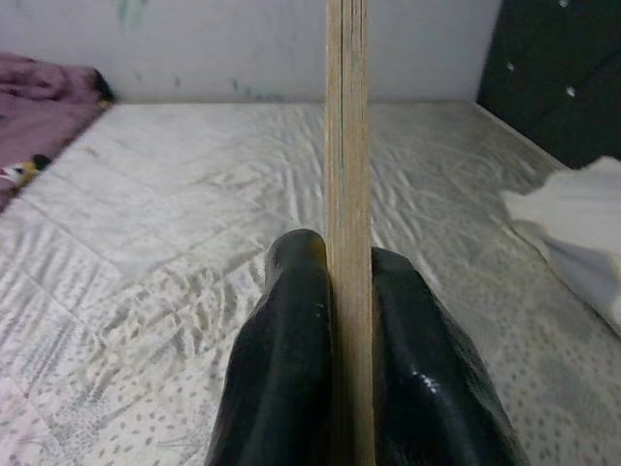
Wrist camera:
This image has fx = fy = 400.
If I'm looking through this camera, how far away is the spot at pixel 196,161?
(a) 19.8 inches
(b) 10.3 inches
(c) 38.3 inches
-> (c)
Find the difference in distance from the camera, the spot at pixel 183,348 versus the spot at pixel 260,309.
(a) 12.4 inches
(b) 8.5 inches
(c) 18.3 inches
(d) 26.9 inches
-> (c)
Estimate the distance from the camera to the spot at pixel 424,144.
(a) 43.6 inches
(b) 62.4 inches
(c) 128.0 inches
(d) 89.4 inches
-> (a)
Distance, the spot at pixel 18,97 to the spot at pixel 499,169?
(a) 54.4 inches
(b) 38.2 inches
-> (a)
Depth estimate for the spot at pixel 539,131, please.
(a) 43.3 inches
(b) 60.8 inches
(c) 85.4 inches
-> (a)
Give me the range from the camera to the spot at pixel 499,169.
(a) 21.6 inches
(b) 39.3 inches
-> (b)
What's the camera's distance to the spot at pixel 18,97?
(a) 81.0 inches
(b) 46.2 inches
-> (b)
